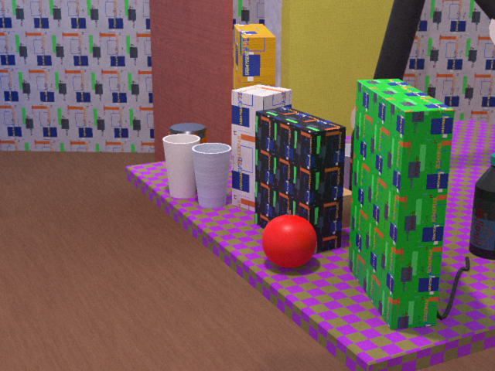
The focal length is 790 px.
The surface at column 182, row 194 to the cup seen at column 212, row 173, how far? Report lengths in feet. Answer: 0.3 ft
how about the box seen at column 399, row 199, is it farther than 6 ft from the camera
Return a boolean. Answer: false
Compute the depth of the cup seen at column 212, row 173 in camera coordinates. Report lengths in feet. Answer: 4.5 ft
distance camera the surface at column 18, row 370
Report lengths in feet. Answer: 7.9 ft
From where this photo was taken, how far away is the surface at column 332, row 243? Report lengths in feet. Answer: 4.0 ft
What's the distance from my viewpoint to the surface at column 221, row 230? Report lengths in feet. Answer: 4.3 ft
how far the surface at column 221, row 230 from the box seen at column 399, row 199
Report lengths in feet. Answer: 1.4 ft
